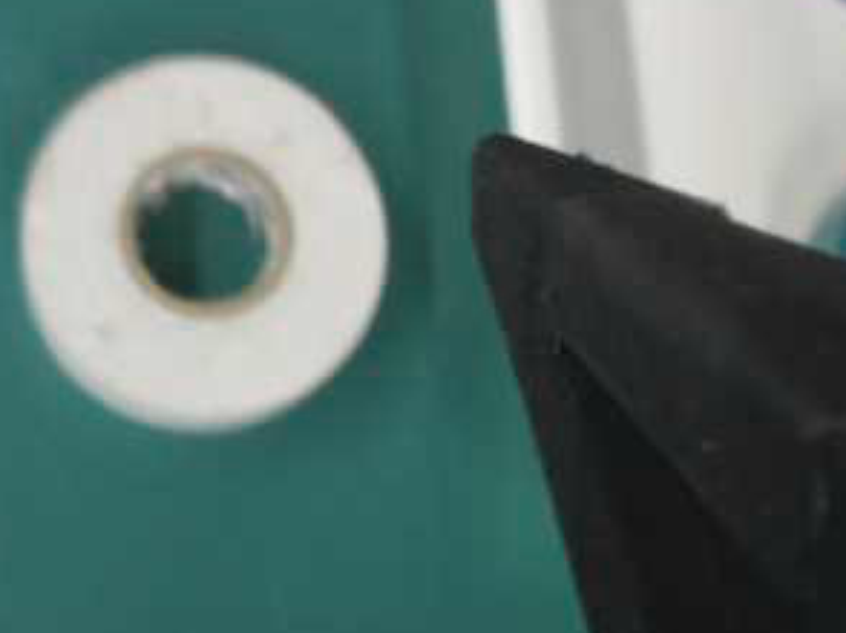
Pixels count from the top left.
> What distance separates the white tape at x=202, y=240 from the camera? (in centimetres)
It's roughly 39.6 centimetres from the lens.
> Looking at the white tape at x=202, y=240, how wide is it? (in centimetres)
That'd be about 7.4 centimetres.
